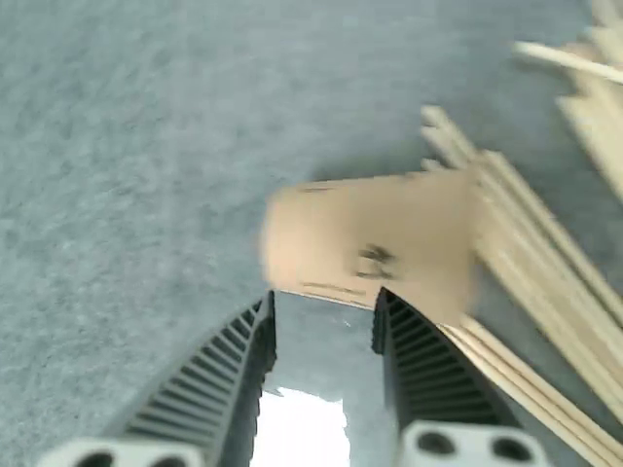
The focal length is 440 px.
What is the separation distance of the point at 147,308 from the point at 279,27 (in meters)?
0.181

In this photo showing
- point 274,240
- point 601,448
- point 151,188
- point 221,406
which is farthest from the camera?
point 151,188

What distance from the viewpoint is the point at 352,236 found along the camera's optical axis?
0.177m

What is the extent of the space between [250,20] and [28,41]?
0.485 feet

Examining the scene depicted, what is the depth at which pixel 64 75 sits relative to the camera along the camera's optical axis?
0.276m

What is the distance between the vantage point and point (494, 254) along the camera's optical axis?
0.744 feet

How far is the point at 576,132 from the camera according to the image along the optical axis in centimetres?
22.5

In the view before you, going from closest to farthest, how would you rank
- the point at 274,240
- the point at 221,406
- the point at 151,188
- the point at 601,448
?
the point at 221,406, the point at 274,240, the point at 601,448, the point at 151,188

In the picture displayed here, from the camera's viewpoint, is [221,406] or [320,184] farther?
[320,184]

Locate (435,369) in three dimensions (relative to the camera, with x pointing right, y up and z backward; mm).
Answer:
(28, -29, -96)

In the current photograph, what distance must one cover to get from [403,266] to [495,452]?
0.099 metres

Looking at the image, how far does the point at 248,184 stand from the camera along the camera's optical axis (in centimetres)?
25.3

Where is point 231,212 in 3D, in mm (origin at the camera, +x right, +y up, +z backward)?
(-45, 12, -254)

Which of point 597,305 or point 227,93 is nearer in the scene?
point 597,305

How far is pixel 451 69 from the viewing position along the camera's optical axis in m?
0.236

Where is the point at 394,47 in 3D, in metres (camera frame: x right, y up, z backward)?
(0.047, 0.102, -0.241)

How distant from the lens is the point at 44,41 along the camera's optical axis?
0.279m

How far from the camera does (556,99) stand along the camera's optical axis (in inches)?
8.93

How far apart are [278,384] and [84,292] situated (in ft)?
0.430

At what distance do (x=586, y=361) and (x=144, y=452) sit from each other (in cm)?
22.1

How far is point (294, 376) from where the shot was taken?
0.803 feet

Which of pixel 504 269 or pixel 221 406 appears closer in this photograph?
pixel 221 406

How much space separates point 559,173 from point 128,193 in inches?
9.43
